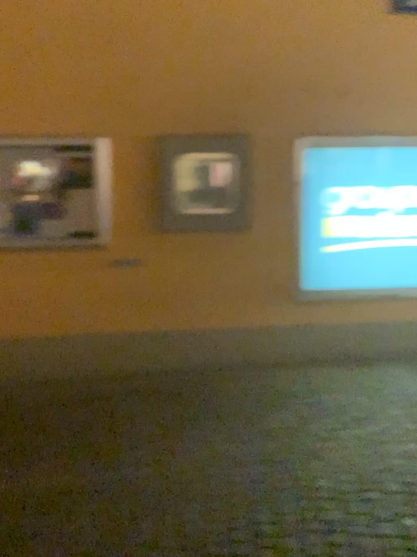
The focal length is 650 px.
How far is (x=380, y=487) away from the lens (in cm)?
326

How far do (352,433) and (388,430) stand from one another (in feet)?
0.72

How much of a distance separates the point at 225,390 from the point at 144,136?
6.25 feet

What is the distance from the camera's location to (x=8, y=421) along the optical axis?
412 centimetres

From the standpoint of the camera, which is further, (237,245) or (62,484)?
(237,245)

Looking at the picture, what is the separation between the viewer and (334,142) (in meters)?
4.96

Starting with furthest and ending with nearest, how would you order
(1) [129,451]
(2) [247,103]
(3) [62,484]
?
(2) [247,103]
(1) [129,451]
(3) [62,484]

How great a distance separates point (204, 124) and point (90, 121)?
33.2 inches

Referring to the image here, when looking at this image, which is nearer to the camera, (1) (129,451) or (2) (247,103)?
(1) (129,451)

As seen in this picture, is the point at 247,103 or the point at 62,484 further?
the point at 247,103

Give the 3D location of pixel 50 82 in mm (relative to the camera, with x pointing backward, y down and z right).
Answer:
(-4526, -1392, -1123)

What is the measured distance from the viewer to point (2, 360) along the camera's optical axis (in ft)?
15.7

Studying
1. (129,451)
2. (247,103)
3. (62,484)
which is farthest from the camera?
(247,103)

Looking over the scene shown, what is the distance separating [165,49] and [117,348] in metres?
2.24

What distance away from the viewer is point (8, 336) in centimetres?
477

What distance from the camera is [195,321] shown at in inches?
198

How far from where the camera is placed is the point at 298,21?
479 cm

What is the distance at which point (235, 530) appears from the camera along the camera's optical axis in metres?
2.90

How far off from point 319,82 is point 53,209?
2.20m

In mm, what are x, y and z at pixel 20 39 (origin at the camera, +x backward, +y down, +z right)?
(-4439, -1671, -1321)

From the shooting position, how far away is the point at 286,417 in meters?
4.10

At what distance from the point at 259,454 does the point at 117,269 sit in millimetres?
1845

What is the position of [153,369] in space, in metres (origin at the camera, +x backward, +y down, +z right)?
(-4.93, 0.68, -0.41)
